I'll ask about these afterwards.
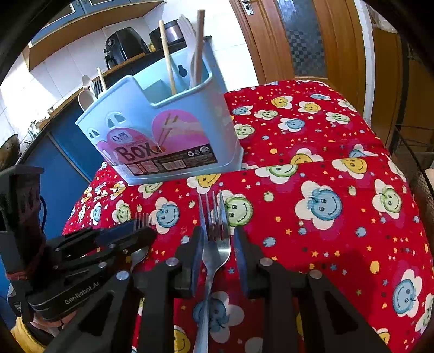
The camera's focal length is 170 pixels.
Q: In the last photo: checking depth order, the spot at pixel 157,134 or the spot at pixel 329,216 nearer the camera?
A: spot at pixel 329,216
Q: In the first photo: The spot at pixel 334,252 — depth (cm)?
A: 8.9
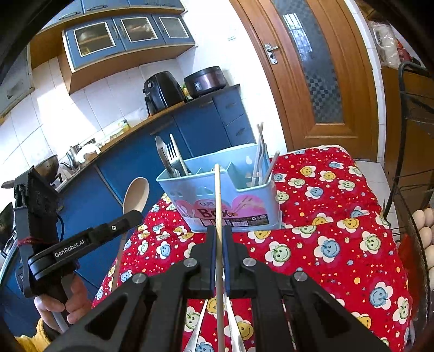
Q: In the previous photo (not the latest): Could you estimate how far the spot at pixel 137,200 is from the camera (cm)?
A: 19.1
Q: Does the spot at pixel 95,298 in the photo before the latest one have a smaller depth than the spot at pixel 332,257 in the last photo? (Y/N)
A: Y
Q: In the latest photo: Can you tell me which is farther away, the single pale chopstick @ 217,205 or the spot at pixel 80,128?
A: spot at pixel 80,128
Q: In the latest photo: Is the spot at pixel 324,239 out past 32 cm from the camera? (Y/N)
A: N
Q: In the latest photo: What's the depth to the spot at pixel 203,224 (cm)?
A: 30.7
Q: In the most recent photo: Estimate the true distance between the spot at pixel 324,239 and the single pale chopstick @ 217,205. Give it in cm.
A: 17.7
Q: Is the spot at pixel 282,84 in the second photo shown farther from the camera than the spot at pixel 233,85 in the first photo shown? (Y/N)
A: N
